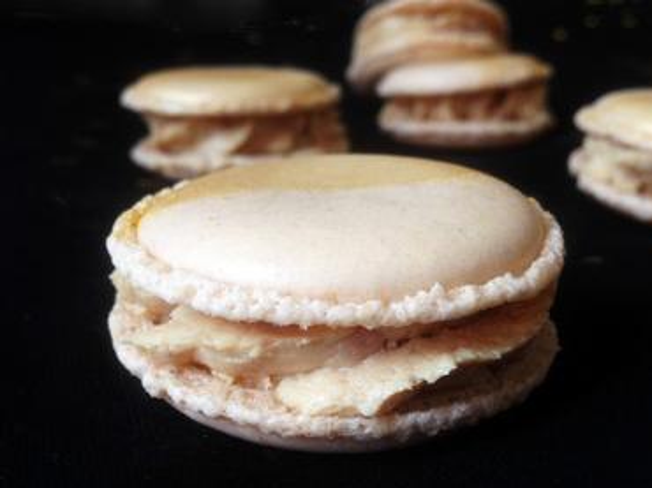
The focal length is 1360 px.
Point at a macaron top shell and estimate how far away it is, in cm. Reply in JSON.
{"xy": [340, 244], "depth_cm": 13.4}
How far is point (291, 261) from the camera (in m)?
0.132
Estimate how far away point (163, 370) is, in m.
0.138
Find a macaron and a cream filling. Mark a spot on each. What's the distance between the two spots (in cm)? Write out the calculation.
Macaron: at (337, 300), depth: about 13.0 cm
Cream filling: at (328, 353), depth: about 13.3 cm
Difference in the image plane: about 0.5 cm
Depth difference = 13.3 - 13.0 = 0.3 cm
Straight-line distance = sqrt(difference in the image plane^2 + depth difference^2) = sqrt(0.5^2 + 0.3^2) = 0.6 cm
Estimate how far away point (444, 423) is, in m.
0.136
